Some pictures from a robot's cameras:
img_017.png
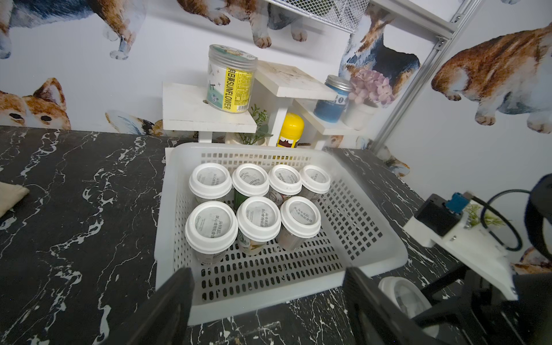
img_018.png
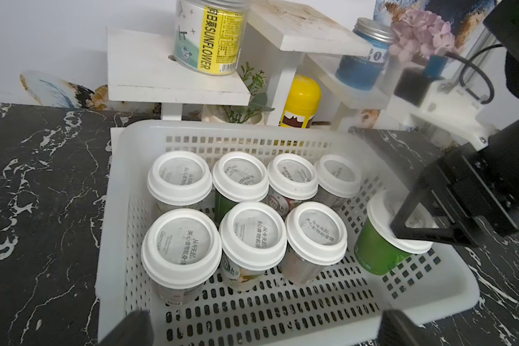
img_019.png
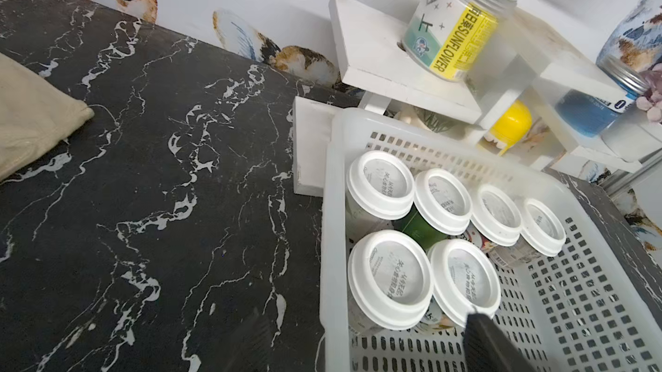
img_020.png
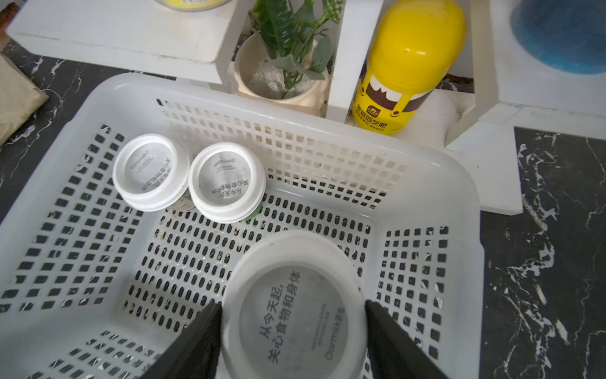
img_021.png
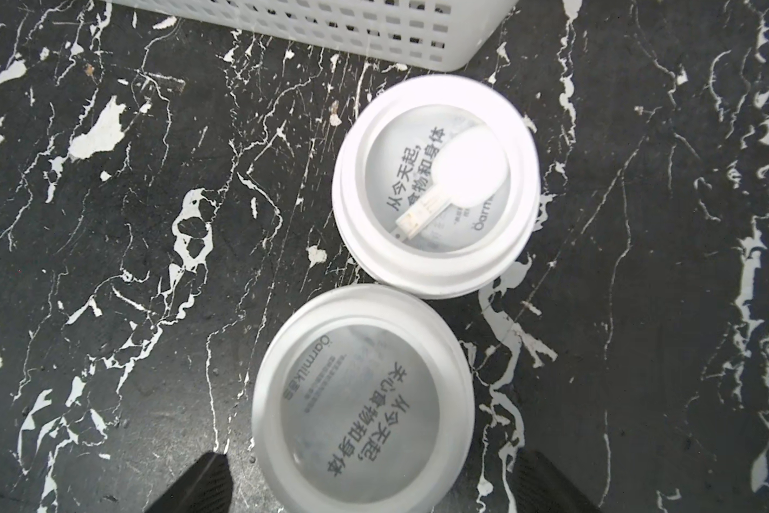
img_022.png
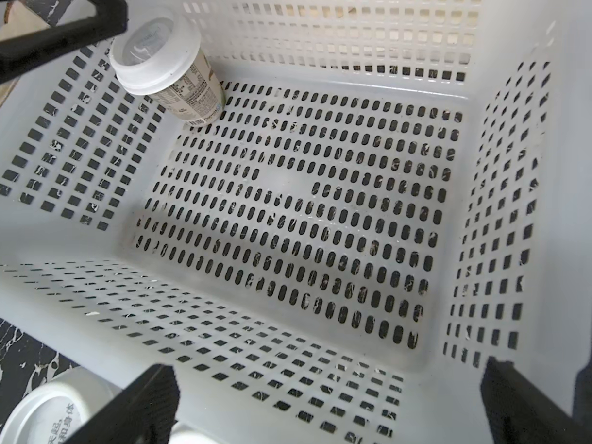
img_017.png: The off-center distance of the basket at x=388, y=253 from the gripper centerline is 18.7 cm to the right.
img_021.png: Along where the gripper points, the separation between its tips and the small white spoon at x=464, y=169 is 6.4 cm.
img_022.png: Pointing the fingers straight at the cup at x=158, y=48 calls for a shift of 14.1 cm to the left and 6.7 cm up.
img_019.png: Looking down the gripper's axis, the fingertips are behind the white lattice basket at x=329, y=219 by 11.7 cm.
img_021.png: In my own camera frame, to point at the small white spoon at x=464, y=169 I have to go up.
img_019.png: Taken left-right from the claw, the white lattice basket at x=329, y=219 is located 2.9 cm to the left.
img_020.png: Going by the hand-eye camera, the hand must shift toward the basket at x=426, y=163 up.
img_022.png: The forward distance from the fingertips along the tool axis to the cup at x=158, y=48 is 22.0 cm.
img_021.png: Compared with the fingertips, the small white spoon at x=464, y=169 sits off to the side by 3.1 cm to the right.
